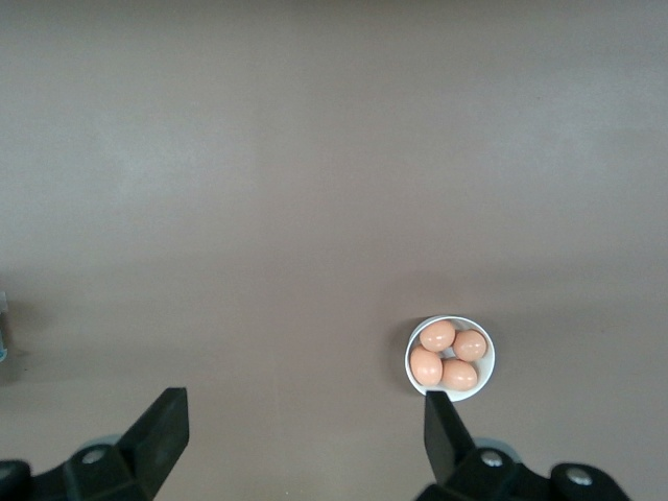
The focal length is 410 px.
Query: Check whether the width of the egg located at [425, 362] is under 0.03m.
Result: No.
Query: If I'm looking through this camera, how far away is the bowl? No need to be exact. Reply in plain English.
Result: Roughly 0.53m from the viewpoint.
Query: Range to the egg located at [425, 362]? No need to be exact. Reply in plain English.
Result: Roughly 0.53m.
